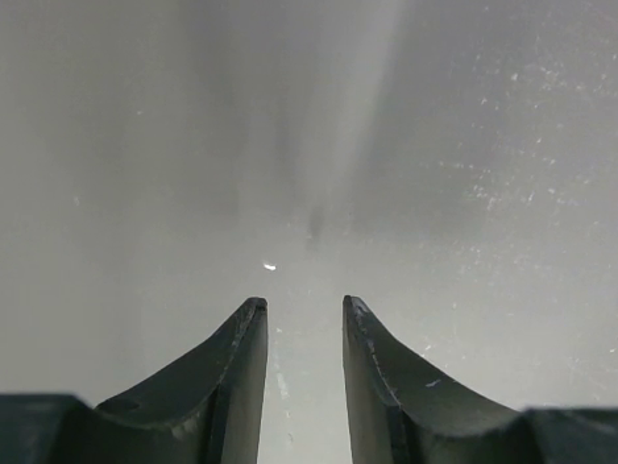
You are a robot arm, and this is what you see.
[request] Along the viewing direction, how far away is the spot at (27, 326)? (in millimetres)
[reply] 203 mm
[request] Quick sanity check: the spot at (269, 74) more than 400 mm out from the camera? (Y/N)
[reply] N
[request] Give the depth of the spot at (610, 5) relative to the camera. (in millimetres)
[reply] 130 mm
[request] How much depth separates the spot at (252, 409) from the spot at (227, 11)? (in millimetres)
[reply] 28 mm
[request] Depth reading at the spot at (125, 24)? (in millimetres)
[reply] 140 mm
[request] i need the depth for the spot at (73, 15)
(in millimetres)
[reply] 139 mm
